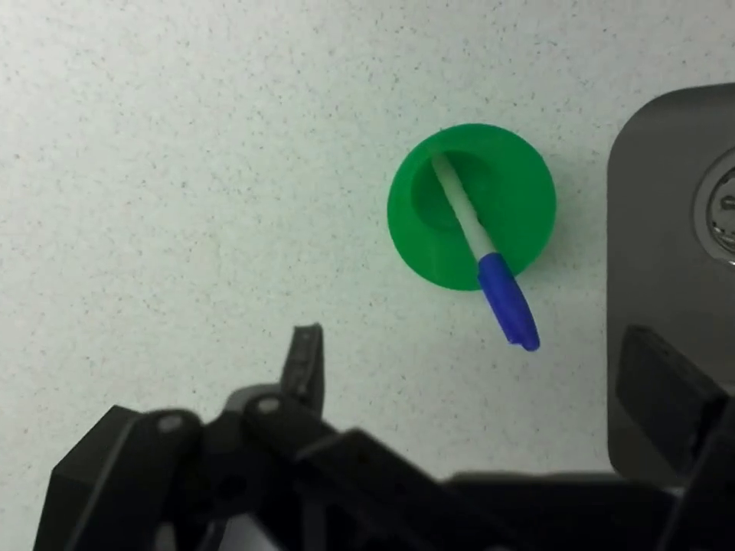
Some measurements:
(1) Estimate depth: the point at (x=606, y=168). Round it.
Solution: 0.34 meters
(2) Tell which is farther away: the point at (x=524, y=404) or the point at (x=61, y=466).
Solution: the point at (x=524, y=404)
(3) Find which of the point at (x=307, y=306) and the point at (x=697, y=428) lies farther from the camera.
Solution: the point at (x=307, y=306)
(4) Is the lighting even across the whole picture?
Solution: No, the upper left is brighter and the image gets dimmer toward the bottom and right.
(5) Compare the point at (x=570, y=237) with the marker located at (x=484, y=252): which one is closer to the camera?
Solution: the marker located at (x=484, y=252)
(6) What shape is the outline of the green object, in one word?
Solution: Round
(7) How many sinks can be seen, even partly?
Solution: One sink is partly visible.
